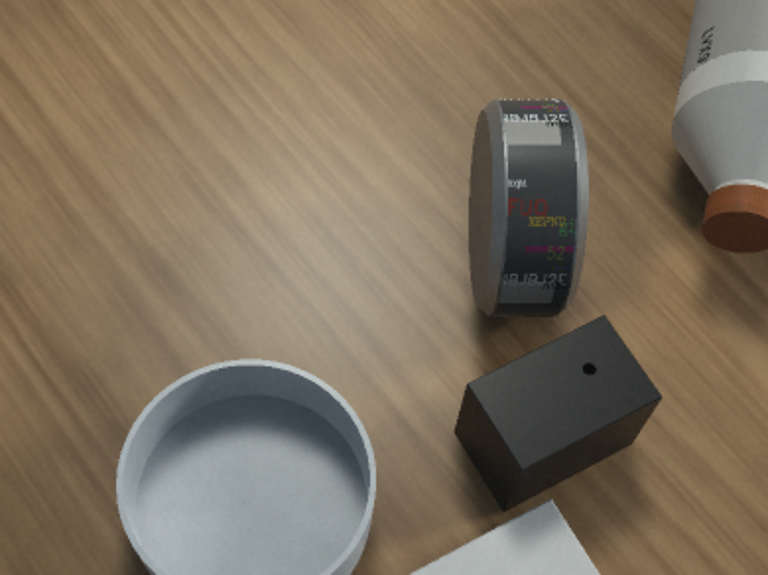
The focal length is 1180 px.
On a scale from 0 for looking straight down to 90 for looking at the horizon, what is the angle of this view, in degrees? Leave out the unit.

28

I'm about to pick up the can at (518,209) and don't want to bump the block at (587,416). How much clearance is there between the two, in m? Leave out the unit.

0.013

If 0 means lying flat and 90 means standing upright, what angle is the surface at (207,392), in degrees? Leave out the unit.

88

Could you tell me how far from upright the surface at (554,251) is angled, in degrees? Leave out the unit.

37

